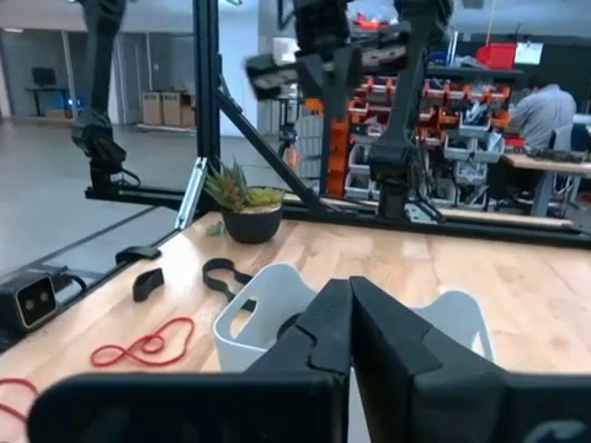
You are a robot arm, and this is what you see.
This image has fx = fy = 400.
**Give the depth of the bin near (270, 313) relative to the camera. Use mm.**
Roughly 379 millimeters from the viewpoint.

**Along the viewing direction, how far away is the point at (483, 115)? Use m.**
It's 2.054 meters away.

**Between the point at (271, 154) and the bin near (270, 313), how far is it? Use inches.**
Close to 16.7 inches.

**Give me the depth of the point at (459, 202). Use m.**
Somewhere near 2.197 meters.

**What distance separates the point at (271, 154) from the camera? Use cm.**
Maybe 74.6 centimeters.

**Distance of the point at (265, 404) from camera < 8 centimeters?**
Yes

